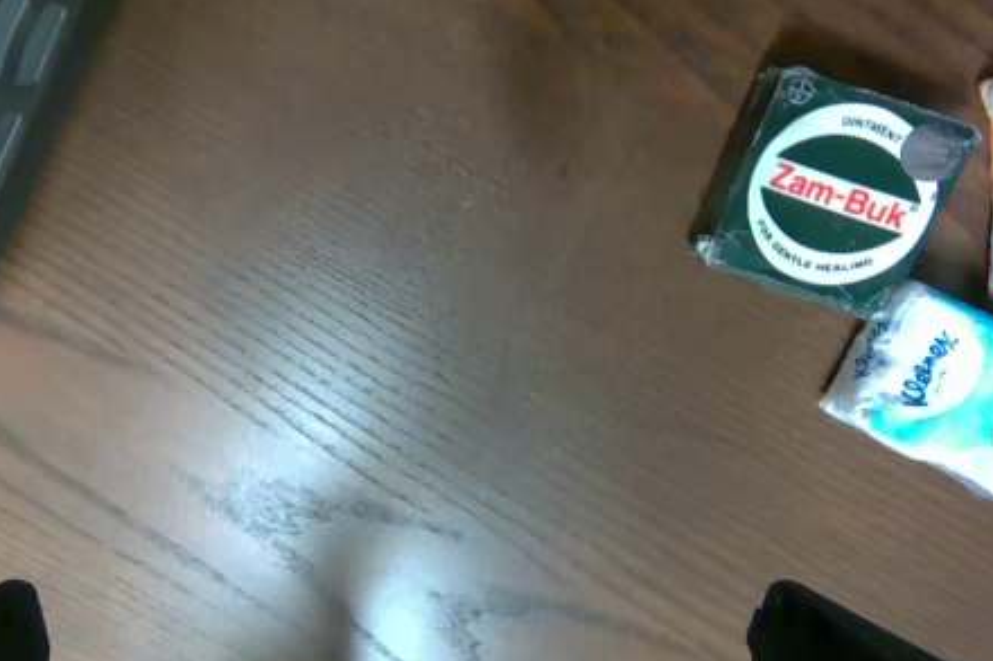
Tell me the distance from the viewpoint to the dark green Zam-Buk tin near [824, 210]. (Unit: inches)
9.0
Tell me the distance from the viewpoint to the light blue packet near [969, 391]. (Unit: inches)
9.2
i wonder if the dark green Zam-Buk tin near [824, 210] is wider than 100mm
no
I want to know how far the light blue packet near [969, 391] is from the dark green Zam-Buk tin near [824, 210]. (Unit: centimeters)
7.5
